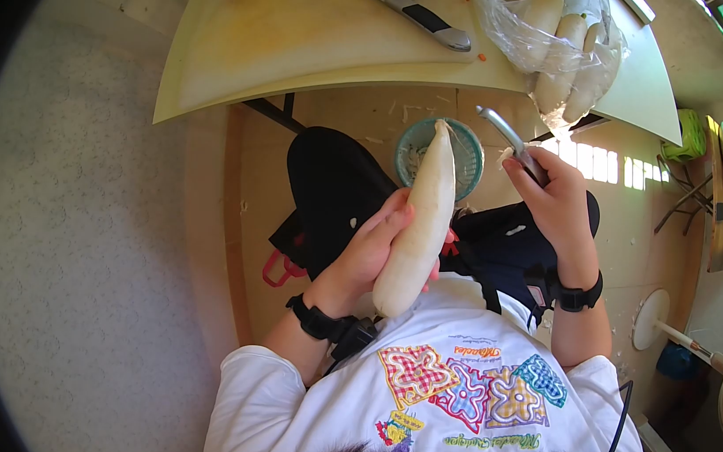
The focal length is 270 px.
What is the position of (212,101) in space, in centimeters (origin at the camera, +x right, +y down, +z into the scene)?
(-22.2, -18.3, 32.4)

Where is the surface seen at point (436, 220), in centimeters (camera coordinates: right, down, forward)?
(7.3, -0.6, 25.8)

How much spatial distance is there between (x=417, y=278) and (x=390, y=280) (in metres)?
0.029

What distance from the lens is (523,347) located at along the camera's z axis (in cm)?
25.9

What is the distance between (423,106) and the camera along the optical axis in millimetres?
976

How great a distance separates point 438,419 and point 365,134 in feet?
3.284

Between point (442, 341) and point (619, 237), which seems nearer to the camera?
point (442, 341)

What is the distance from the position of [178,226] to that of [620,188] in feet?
6.285

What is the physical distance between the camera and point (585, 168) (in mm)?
887

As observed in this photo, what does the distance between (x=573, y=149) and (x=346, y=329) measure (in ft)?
3.989

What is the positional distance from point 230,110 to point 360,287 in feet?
3.451

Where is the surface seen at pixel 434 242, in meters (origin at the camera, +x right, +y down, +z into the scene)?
(0.072, 0.016, 0.264)

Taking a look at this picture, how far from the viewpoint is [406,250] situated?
26.8 centimetres

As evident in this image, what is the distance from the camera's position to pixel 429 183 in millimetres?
264

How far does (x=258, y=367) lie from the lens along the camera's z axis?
253 mm

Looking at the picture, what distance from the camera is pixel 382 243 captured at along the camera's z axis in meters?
0.271

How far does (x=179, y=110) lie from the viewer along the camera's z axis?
0.334m

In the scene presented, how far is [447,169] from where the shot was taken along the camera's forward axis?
0.871 feet

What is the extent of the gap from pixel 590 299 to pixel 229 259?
1168 millimetres

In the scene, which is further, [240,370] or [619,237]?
[619,237]
